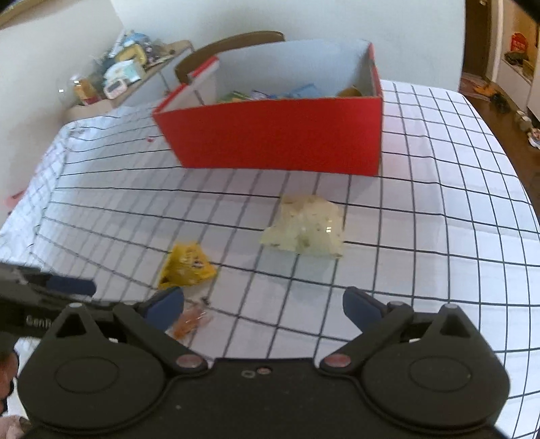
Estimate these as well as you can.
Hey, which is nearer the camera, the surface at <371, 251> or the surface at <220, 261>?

Should be the surface at <371, 251>.

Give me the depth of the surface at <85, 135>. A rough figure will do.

Depth: 61 cm.

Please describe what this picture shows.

The picture shows a table with a white and dark grid-patterned cloth, on which a few small packets lie in front of an open red box, with a black device in the foreground.

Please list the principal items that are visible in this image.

A red box with a pale interior, several small crinkled packets, a checked tablecloth, a chair and part of a black device are visible.

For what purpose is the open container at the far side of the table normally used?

Holding and storing items

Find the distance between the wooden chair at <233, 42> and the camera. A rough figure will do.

Roughly 77 cm.

